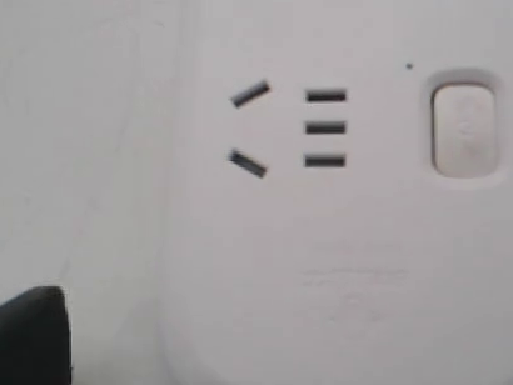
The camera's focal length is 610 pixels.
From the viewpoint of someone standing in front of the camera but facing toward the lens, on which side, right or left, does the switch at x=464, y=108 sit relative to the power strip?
left

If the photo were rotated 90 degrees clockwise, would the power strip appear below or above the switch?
above

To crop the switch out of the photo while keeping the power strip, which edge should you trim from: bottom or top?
top

